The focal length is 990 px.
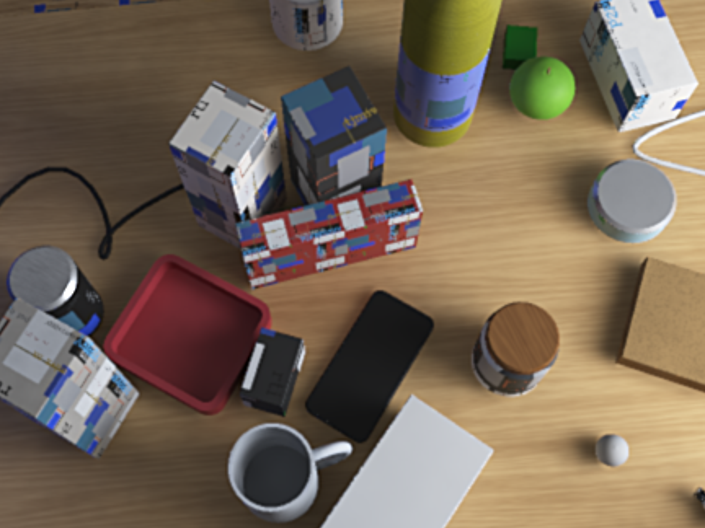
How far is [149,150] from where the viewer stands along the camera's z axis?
109.2cm

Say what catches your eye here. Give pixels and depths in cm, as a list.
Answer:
- can (56,289): 90.8 cm
- mug (279,470): 97.3 cm
- phone (369,365): 100.4 cm

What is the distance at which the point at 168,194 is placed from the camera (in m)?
1.070

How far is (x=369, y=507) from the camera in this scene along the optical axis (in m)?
0.894

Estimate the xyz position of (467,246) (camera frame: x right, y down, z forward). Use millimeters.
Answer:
(121, -19, 1056)

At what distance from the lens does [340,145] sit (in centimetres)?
88.8

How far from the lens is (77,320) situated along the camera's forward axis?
96.1 cm

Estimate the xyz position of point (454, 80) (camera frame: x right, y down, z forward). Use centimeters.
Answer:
(9.8, -17.8, 95.9)

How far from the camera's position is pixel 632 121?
1.083 metres

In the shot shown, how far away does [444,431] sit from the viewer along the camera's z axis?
36.11 inches

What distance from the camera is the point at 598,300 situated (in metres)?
1.038
